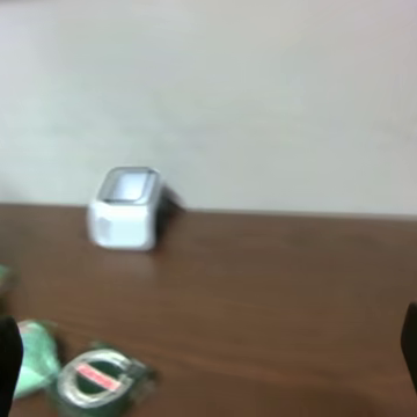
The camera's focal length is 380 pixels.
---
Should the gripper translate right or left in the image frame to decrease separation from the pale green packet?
left
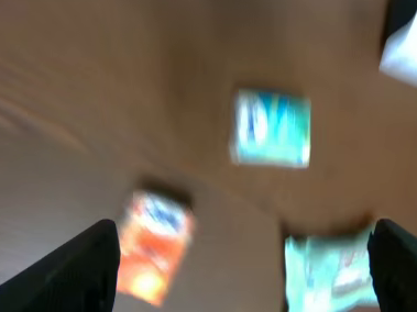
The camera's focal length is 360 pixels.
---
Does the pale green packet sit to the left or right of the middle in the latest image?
right
